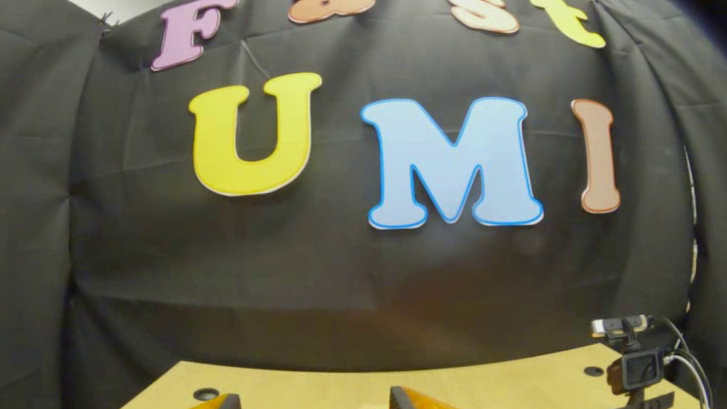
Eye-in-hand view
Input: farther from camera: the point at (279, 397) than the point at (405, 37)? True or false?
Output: false
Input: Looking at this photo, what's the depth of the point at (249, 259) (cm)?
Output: 67.4 cm
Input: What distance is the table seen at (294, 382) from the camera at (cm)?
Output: 58.0 cm
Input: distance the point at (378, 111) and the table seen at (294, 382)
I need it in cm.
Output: 70.6 cm
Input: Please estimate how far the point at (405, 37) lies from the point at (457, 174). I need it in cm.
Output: 42.6 cm
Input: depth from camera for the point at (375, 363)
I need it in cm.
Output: 63.8 cm
